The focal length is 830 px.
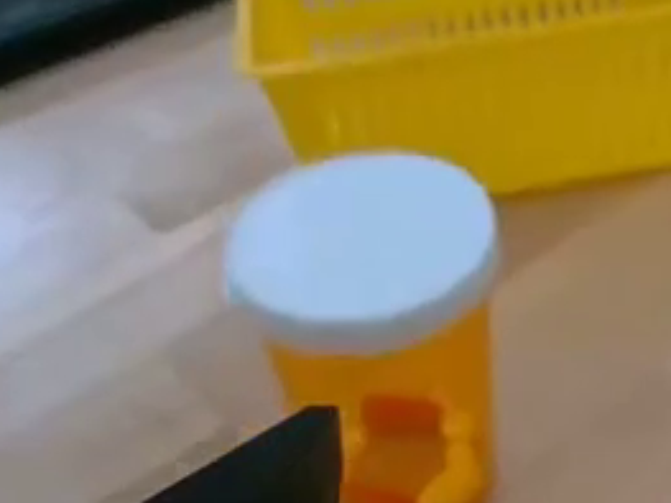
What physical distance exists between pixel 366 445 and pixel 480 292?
3.3cm

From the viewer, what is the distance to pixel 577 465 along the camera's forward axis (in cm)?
16.7

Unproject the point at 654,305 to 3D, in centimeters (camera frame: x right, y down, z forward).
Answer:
(8.1, 1.3, 20.0)

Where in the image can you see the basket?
(516, 26)

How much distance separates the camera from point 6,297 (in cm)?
24.6

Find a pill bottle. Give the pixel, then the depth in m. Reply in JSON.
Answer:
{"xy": [368, 340], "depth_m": 0.118}

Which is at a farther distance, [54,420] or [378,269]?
[54,420]

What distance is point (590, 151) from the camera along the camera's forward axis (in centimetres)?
23.1

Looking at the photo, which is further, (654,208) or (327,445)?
(654,208)

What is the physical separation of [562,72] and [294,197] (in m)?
0.102

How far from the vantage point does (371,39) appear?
302 millimetres

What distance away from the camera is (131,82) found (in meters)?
0.347

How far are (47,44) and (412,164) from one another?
27.1 centimetres

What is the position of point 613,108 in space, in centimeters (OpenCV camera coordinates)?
(7.6, -3.9, 22.0)

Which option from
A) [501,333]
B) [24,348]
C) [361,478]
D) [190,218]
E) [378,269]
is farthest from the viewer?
[190,218]

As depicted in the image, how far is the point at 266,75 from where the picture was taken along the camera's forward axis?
0.658 feet

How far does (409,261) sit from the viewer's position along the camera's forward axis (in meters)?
0.124

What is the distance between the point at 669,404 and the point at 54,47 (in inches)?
11.69

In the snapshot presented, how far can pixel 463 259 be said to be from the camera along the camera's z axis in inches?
4.82
